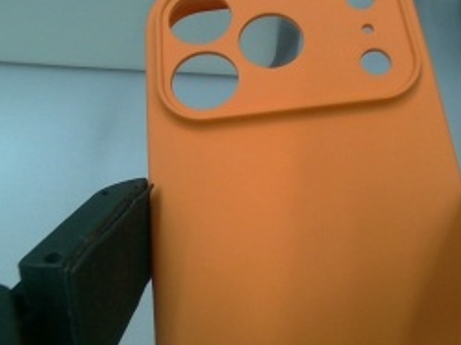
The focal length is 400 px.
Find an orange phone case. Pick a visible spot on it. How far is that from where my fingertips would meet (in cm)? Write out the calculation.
Where the fingertips would meet: pixel (303, 201), depth ≈ 11.2 cm
Orange phone case: pixel (323, 297), depth ≈ 7.7 cm
Forward = object depth − fingertip depth = 7.7 − 11.2 = -3.5 cm
Right of the fingertips ≈ 0.0 cm
Down from the fingertips ≈ 1.6 cm
Straight-line distance = √(forward² + right² + down²) = √((-3.5)² + 0.0² + 1.6²) = 3.8 cm
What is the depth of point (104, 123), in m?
0.256
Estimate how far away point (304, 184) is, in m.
0.084
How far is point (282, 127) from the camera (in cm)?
8.7
